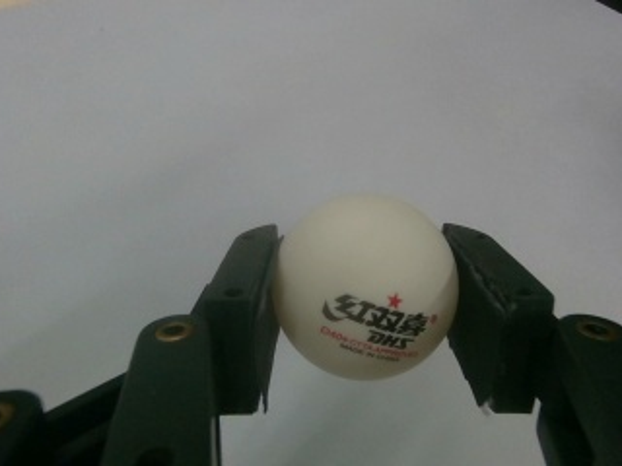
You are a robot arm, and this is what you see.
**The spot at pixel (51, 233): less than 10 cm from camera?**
no

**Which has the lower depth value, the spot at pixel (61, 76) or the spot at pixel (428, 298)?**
the spot at pixel (428, 298)

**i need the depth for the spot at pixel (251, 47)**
about 29 cm

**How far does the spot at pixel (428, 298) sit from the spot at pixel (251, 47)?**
about 26 cm

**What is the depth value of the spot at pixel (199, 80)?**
about 26 cm

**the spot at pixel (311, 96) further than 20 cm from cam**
yes

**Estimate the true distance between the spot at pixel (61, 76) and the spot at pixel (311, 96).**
about 15 cm

